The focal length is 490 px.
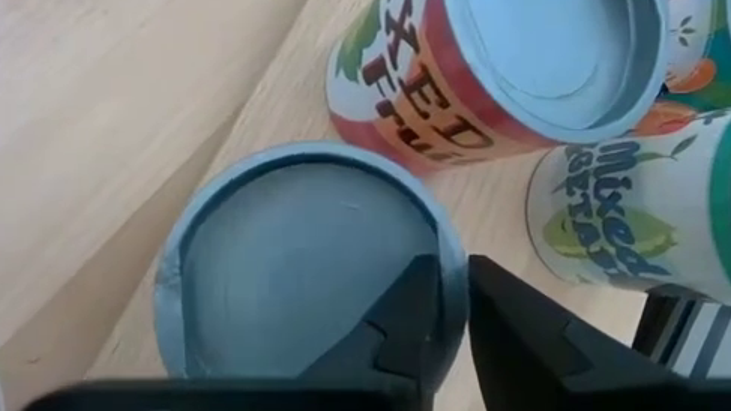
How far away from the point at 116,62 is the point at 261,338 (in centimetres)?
13.4

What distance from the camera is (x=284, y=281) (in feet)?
0.369

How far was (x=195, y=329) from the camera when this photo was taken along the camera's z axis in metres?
0.109

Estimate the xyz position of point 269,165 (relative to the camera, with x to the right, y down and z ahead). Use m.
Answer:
(-0.021, -0.009, 0.110)

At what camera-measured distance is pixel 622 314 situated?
0.698 ft

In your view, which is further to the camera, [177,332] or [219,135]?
[219,135]

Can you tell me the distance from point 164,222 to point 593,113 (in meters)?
0.156

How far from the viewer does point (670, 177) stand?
137mm

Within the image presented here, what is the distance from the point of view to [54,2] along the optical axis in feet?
0.597

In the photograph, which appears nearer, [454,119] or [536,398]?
[536,398]

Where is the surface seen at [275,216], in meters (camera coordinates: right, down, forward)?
(-0.020, 0.003, 0.113)

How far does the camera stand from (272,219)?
0.369 feet

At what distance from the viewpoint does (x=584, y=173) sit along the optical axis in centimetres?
17.0

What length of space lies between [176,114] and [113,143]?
0.081ft

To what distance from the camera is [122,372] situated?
144mm

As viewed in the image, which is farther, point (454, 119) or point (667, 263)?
point (667, 263)

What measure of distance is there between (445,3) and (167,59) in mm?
137
